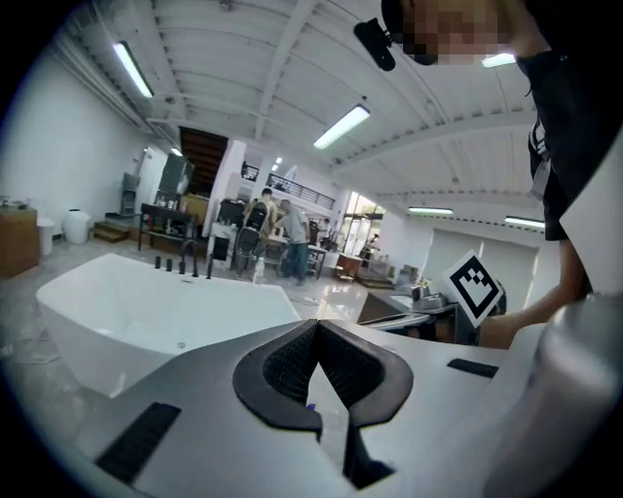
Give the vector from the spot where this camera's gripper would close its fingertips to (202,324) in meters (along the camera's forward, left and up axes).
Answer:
(0.529, 0.635, -0.370)

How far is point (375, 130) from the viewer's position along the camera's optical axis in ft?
6.142

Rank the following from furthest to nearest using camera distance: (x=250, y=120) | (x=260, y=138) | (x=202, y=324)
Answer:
1. (x=260, y=138)
2. (x=250, y=120)
3. (x=202, y=324)

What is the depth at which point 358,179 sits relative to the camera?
12.405 feet

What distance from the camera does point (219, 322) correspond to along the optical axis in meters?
0.704

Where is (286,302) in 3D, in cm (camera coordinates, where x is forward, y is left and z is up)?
(106.6, 22.8, -42.0)

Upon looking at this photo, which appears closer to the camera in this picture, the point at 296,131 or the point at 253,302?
the point at 253,302

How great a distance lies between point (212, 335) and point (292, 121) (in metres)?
3.083

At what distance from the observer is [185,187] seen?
2.608m

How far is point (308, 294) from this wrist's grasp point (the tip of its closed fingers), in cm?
269.2

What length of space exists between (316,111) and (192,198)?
2.893 m

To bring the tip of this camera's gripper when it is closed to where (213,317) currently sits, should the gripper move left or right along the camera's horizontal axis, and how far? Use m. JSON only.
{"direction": "left", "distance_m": 0.611}

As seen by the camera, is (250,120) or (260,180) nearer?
(250,120)

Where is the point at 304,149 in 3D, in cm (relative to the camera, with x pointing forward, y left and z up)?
(300.2, 28.7, 226.7)

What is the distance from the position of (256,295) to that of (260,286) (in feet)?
0.408

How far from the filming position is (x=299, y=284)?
297.6 cm

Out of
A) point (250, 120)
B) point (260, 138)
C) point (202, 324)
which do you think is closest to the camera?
point (202, 324)

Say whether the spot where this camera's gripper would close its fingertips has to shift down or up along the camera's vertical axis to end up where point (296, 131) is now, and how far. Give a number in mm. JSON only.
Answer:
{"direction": "up", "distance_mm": 2304}

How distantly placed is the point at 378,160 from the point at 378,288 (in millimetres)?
3522

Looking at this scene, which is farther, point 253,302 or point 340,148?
point 340,148

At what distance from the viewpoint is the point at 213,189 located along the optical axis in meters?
2.697

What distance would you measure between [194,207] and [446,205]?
5863mm

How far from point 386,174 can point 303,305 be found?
3.351 meters

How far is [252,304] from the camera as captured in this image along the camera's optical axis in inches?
36.67

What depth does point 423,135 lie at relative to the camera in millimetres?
1439

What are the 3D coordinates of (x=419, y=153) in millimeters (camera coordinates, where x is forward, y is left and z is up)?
(1966, -1756, 1631)

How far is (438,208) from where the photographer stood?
118.63 inches
